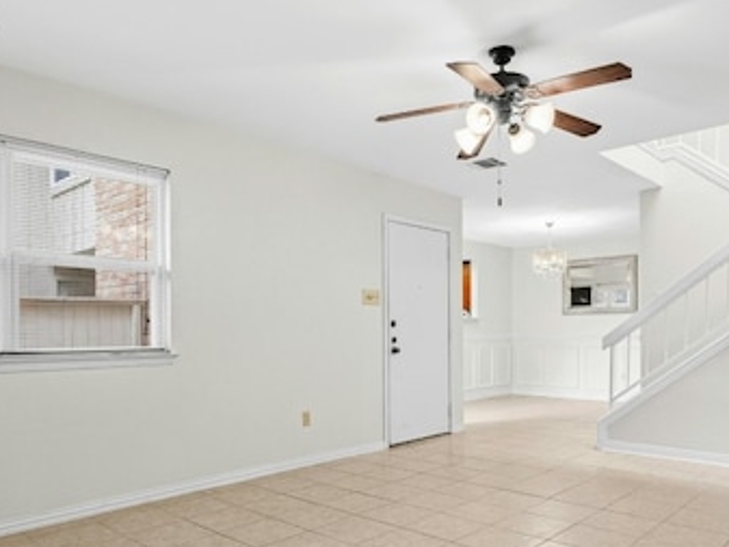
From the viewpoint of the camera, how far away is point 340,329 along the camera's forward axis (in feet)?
16.4

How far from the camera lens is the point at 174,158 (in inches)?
159

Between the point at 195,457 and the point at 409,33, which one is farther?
the point at 195,457

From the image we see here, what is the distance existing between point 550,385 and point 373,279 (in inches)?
204

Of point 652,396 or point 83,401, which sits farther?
point 652,396

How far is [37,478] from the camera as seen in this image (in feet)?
10.8

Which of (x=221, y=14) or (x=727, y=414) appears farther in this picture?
(x=727, y=414)

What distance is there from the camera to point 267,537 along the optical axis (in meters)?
3.04

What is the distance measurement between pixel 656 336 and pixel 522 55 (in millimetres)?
3861

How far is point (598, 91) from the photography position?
3.59 metres

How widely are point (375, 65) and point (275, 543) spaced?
2588 mm

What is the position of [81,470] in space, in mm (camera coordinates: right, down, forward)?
(-1664, 1174, 3453)

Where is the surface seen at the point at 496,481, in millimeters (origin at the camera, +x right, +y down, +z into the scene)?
(956, 1508, 4086)

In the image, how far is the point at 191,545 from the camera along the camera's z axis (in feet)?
9.65

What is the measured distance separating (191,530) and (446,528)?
4.61 ft

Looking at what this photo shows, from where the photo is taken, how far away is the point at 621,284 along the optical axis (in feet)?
28.4

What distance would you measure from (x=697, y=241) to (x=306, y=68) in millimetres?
4315

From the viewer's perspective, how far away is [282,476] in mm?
4302

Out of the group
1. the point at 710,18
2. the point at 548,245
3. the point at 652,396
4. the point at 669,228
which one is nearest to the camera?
the point at 710,18

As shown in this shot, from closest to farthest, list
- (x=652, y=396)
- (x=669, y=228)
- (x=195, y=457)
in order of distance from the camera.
(x=195, y=457) < (x=652, y=396) < (x=669, y=228)

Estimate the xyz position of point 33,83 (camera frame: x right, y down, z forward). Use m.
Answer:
(-1.85, -1.05, 3.52)

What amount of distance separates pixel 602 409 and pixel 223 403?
217 inches

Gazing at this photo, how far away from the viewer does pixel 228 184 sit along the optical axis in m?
4.33
